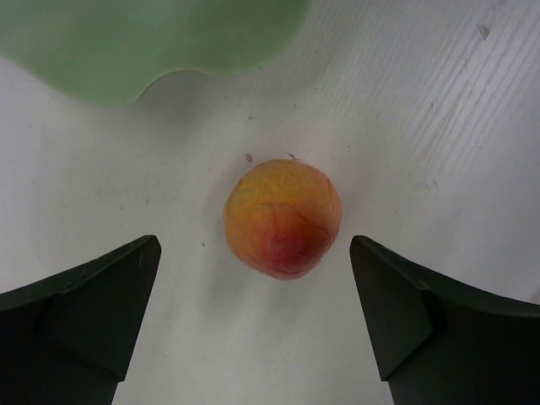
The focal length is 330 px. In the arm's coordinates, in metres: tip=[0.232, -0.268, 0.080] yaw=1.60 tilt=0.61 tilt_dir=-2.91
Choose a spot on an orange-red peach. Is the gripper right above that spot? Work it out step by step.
Orange-red peach: at (283, 211)
Going straight down, the gripper lands at: (255, 238)
Gap right in the image ≈ 0.012 m
Gap up in the image ≈ 0.014 m
Image right, in the arm's axes = (cos(yaw), sin(yaw)) = (cos(1.60), sin(1.60)) = (-0.029, 1.000)
Image up, in the arm's axes = (-sin(yaw), cos(yaw)) = (-1.000, -0.029)
Move = gap right * image right + gap up * image up = 0.012 * (-0.029, 1.000) + 0.014 * (-1.000, -0.029) = (-0.014, 0.012) m
Target = tip + move = (0.232, -0.268) + (-0.014, 0.012) = (0.218, -0.256) m
Length of the move = sqrt((-0.014)^2 + 0.012^2) = 0.018 m
Lined up (within 0.02 m)? 0.018 < 0.02, so yes
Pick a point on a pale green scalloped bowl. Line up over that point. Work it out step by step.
Pale green scalloped bowl: at (99, 51)
Going straight down, the gripper lands at: (255, 238)
Gap right in the image ≈ -0.076 m
Gap up in the image ≈ 0.086 m
Image right, in the arm's axes = (cos(yaw), sin(yaw)) = (cos(1.60), sin(1.60)) = (-0.029, 1.000)
Image up, in the arm's axes = (-sin(yaw), cos(yaw)) = (-1.000, -0.029)
Move = gap right * image right + gap up * image up = -0.076 * (-0.029, 1.000) + 0.086 * (-1.000, -0.029) = (-0.084, -0.078) m
Target = tip + move = (0.232, -0.268) + (-0.084, -0.078) = (0.148, -0.346) m
Length of the move = sqrt((-0.084)^2 + (-0.078)^2) = 0.115 m
Lined up to begin with (within 0.02 m)? 0.115 >= 0.02, so no
